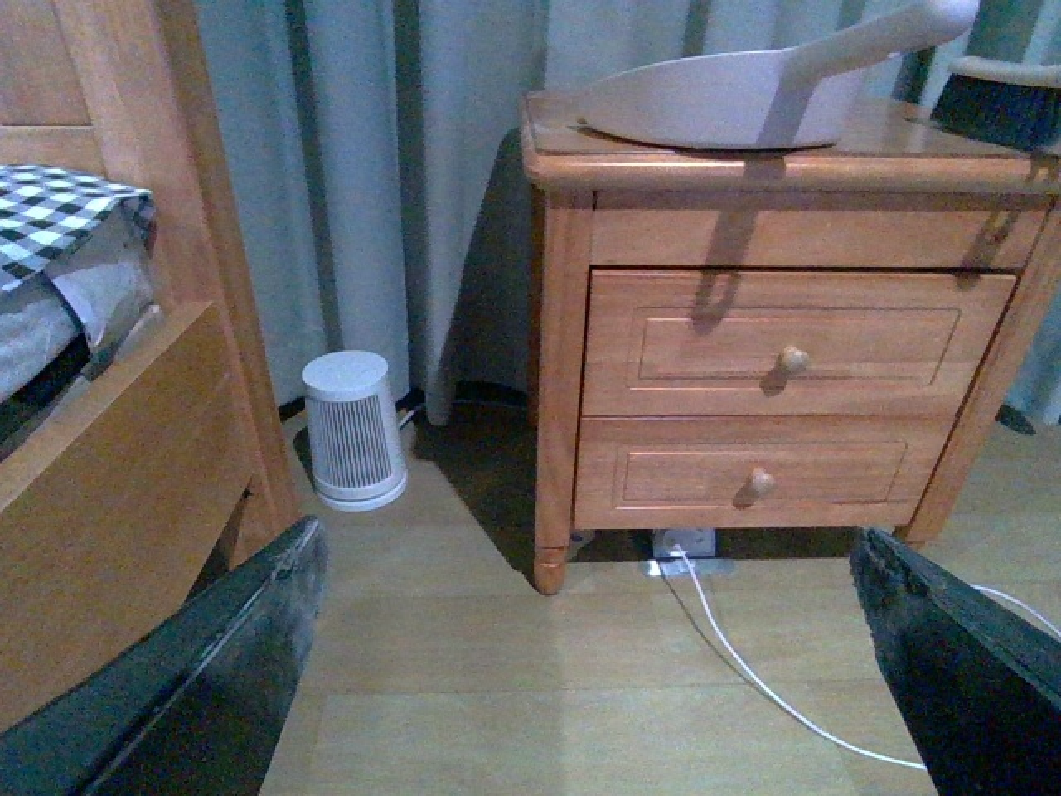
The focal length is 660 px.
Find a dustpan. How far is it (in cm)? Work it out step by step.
Location: (728, 97)
Endpoints: (767, 50), (791, 148)
Apparent size = √((791 − 767)² + (148 − 50)²) = 101 px
True size ≈ 7.2 cm
Depth = focal length × true size / apparent size = 660 × 7.2 / 101 = 47.0 cm
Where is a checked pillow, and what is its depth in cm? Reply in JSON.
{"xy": [58, 208], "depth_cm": 40.6}
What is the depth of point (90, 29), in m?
0.429
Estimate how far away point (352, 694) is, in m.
0.652
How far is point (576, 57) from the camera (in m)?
0.758
